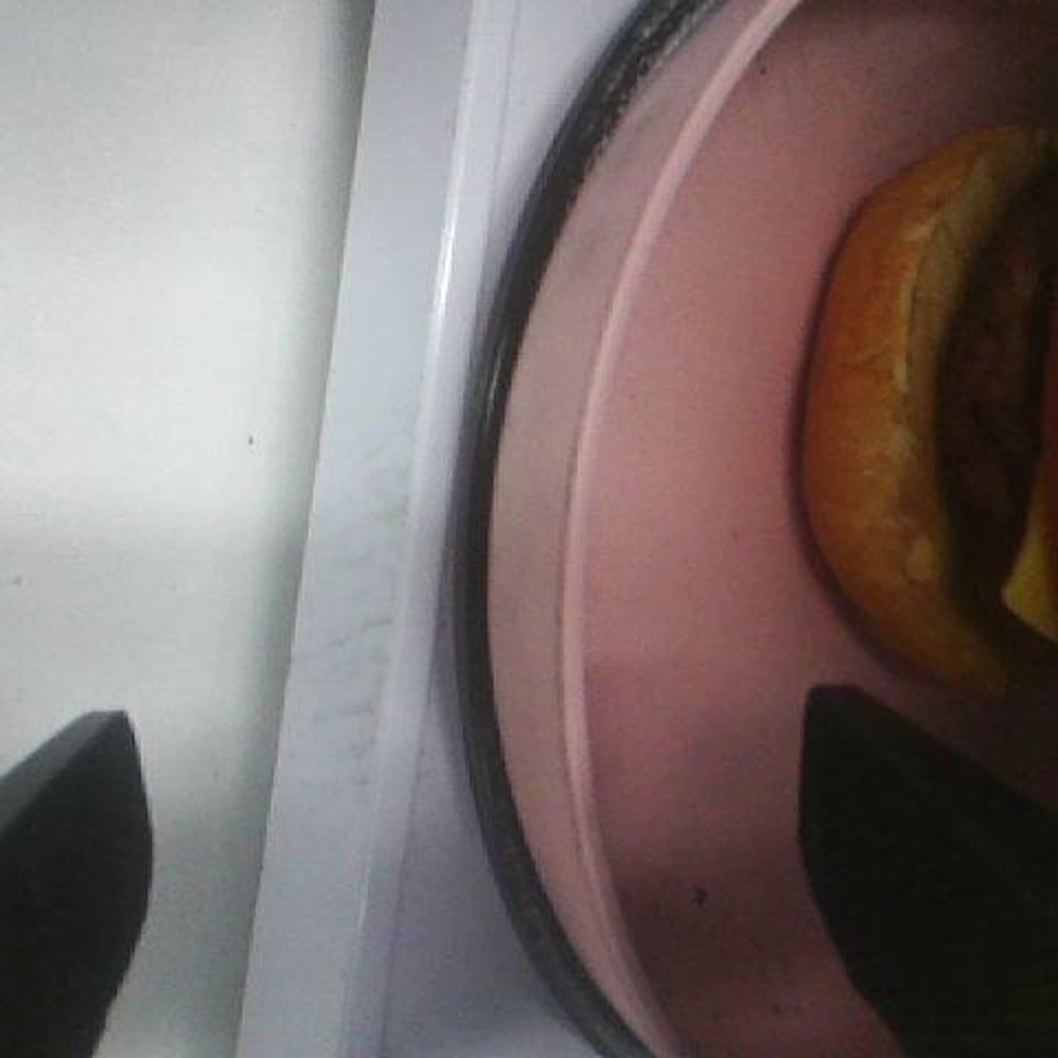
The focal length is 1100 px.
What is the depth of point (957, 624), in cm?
18.1
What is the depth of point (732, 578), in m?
0.19
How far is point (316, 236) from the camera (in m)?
0.20
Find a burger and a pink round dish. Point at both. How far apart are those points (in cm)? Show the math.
Burger: pixel (984, 406), depth ≈ 16.5 cm
Pink round dish: pixel (666, 618), depth ≈ 18.1 cm
Offset across the image ≈ 5.5 cm
Depth offset = 18.1 - 16.5 = 1.6 cm
Straight-line distance = √(offset across the image² + depth offset²) = √(5.5² + 1.6²) = 5.7 cm
